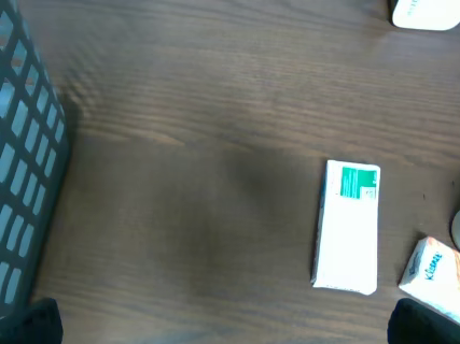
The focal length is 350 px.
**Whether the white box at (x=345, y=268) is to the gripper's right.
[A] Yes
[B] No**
[A]

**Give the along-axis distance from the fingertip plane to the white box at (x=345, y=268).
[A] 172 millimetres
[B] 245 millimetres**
[A]

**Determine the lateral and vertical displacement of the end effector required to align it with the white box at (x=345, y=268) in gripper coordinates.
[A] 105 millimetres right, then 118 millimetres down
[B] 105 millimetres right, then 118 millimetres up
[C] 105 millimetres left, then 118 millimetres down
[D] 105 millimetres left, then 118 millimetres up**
[A]

